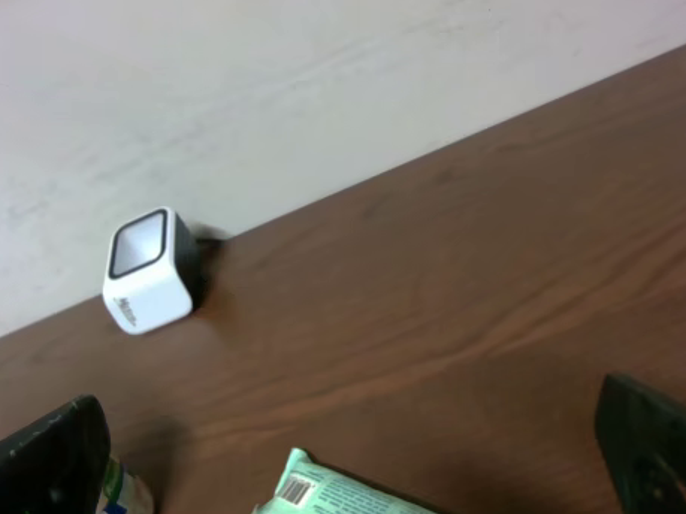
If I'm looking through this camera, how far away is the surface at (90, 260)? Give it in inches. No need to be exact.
26 in

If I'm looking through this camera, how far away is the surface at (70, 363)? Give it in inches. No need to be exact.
21 in

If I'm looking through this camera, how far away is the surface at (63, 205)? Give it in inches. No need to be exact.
24 in

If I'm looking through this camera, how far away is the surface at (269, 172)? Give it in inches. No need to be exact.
23 in

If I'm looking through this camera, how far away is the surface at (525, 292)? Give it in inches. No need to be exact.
13 in

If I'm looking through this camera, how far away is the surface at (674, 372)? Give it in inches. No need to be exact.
10 in

